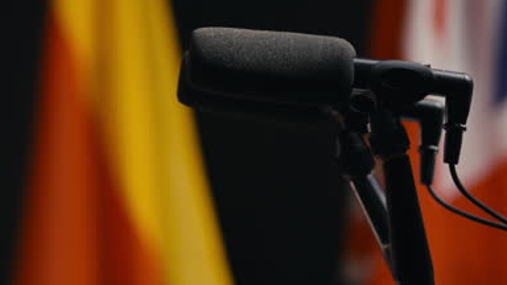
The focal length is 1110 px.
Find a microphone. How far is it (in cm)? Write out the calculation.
Position in the image: (309, 78)
Edge pixels: (185, 60), (470, 99)
Span in pixels = √((470 - 185)² + (99 - 60)²) = 288 px
True span ≈ 22.9 cm
Depth = focal length · true span / span in pixels = 1110 · 22.9 / 288 = 88.3 cm
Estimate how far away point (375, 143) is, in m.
0.871
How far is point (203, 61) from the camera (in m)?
0.889
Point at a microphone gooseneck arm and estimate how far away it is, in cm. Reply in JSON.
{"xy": [413, 250], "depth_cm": 88.4}
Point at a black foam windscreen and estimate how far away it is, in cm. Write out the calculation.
Position in the image: (272, 66)
Edge pixels: (189, 56), (353, 75)
Span in pixels = √((353 - 189)² + (75 - 56)²) = 165 px
True span ≈ 13.1 cm
Depth = focal length · true span / span in pixels = 1110 · 13.1 / 165 = 88.1 cm
